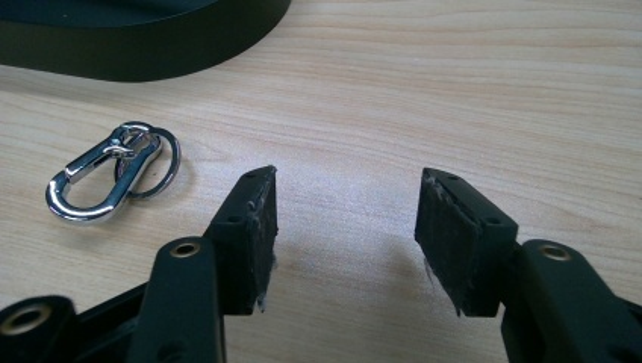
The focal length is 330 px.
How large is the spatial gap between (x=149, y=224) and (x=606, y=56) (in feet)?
0.74

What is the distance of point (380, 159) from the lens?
0.445 ft

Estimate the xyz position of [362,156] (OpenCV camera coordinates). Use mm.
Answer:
(17, -10, 136)

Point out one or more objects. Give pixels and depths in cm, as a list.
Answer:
- silver carabiner clip (102, 177): 13.3 cm

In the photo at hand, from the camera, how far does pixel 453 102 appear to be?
0.15 meters

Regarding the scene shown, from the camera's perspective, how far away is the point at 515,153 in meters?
0.14

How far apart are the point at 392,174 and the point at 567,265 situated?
0.245ft

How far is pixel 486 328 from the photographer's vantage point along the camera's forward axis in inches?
4.10

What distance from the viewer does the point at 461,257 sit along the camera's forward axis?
0.07 metres

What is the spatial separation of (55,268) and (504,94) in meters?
0.20

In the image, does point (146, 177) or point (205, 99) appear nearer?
point (146, 177)

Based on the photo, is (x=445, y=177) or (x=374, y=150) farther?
(x=374, y=150)

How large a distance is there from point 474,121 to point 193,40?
130 millimetres

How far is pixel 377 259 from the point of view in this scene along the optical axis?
116 mm

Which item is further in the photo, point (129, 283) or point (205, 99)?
point (205, 99)

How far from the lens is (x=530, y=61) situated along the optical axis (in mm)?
163

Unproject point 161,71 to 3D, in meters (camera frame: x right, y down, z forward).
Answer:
(-0.076, -0.052, 0.156)

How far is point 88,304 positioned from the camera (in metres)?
0.11
